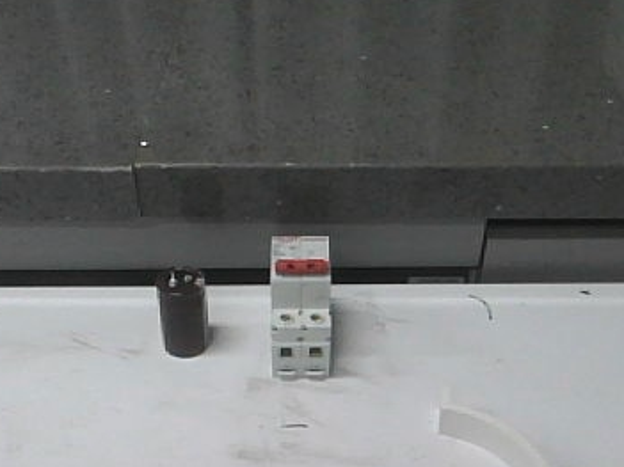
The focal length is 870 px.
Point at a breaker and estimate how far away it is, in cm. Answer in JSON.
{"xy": [299, 256], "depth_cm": 51.0}
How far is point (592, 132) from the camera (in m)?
0.56
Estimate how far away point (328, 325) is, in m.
0.51
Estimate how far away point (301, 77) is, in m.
0.64
